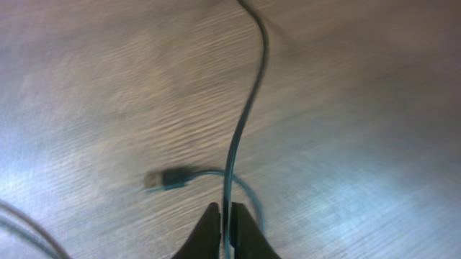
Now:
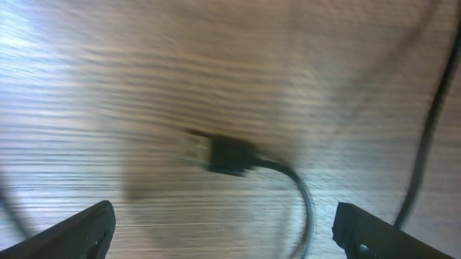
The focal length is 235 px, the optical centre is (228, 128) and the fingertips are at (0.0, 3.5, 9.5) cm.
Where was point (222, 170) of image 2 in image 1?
[171, 186]
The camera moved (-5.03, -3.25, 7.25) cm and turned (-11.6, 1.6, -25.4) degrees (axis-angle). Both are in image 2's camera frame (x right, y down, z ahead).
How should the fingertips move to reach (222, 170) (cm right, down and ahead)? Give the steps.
In image 1: (171, 186)
Lens distortion: small
Without the rotation = (171, 186) rotated by (11.6, -1.6, 25.4) degrees = (156, 108)
Shift in x = 156 − 222 = -66 px
Pixels from centre = 156 − 228 = -72 px
Depth = (focal length × move right − pixels from centre × move ahead) ÷ shift = (235 × (-5.03) − (-72) × 7.25) ÷ (-66) = (-1182.05 − (-522)) ÷ (-66) = -660.05 ÷ (-66) = 10.0 cm
Right of the camera = (x − centre x) × depth ÷ focal length = (222 − 228) × 10.0 ÷ 235 = -0.3 cm
Down from the camera = (y − centre y) × depth ÷ focal length = (170 − 128) × 10.0 ÷ 235 = 1.8 cm
From the fingertips = (right, down, depth) − fingertips = (-0.3, 1.8, 10.0) − (0.0, 3.5, 9.5) = (-0.3, -1.7, 0.5) cm
Between the fingers? maybe
